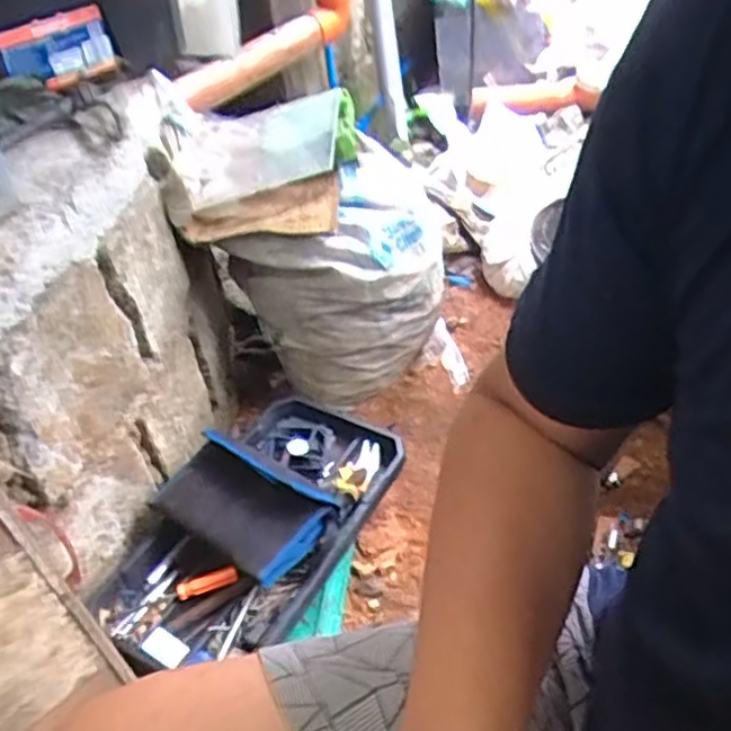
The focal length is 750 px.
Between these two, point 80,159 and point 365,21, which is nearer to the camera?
point 80,159

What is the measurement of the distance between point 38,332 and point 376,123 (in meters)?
1.806

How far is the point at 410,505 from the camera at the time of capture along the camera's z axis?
45.65 inches

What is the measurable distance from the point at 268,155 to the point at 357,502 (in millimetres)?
574

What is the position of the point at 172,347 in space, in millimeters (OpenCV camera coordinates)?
(-285, -27, 1102)

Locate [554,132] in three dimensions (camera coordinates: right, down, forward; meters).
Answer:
(0.566, -0.697, 2.238)

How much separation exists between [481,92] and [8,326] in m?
1.748

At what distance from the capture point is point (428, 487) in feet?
3.922

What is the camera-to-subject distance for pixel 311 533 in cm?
92.7

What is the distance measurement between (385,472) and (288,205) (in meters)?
0.433

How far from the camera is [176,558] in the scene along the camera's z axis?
3.191 feet

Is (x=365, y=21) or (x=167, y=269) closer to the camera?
(x=167, y=269)

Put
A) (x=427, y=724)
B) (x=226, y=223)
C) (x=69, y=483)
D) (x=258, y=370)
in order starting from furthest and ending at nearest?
(x=258, y=370), (x=226, y=223), (x=69, y=483), (x=427, y=724)

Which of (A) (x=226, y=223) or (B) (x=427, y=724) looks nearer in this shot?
(B) (x=427, y=724)

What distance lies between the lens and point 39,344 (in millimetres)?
814

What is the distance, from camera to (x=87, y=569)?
0.940 m

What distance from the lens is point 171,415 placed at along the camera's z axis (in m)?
1.098

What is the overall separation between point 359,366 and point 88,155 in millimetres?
538

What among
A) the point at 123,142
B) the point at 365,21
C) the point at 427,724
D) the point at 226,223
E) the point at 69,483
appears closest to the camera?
the point at 427,724

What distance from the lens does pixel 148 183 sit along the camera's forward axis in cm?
105.3

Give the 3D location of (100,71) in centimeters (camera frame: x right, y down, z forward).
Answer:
(-38.9, -43.2, 109.7)

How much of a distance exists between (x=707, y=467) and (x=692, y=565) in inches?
2.45

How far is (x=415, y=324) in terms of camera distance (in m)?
1.285
